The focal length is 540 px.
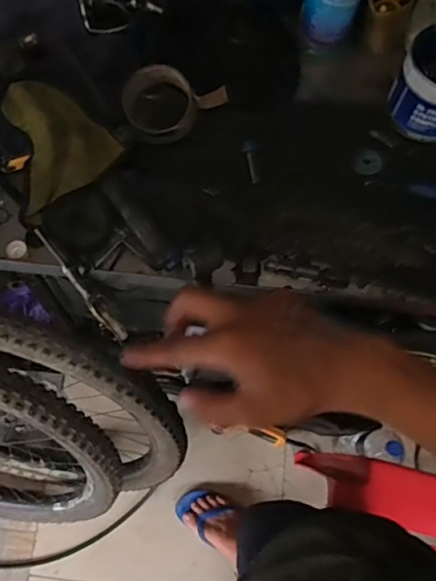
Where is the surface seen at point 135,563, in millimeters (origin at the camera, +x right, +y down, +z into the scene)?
(-200, 657, 1264)

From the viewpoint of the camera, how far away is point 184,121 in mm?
654

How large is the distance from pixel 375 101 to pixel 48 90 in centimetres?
41.5

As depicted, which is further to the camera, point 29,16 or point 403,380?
point 29,16

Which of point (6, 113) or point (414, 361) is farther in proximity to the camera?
point (6, 113)

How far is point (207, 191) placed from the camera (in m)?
0.674

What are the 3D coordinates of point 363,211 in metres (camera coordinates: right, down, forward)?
(0.172, -0.093, 0.664)

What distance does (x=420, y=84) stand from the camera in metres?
0.655

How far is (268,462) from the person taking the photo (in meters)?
1.365

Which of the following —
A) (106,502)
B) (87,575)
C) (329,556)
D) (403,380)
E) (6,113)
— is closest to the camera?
(403,380)

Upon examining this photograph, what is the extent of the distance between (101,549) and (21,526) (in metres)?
0.206

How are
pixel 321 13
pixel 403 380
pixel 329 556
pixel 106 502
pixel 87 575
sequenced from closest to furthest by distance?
1. pixel 403 380
2. pixel 329 556
3. pixel 321 13
4. pixel 106 502
5. pixel 87 575

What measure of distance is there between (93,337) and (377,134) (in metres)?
0.507

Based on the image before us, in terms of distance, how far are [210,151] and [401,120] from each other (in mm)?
243

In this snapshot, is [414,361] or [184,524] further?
[184,524]

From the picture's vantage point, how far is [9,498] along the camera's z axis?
1.233 meters

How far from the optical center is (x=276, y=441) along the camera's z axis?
134.8cm

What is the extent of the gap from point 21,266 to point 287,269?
0.306m

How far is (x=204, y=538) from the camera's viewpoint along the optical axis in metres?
1.256

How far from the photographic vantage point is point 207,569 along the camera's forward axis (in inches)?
48.79

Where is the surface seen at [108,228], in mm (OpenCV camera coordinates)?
(-129, -72, 628)

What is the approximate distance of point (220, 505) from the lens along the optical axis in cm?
130.9

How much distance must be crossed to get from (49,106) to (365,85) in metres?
0.423
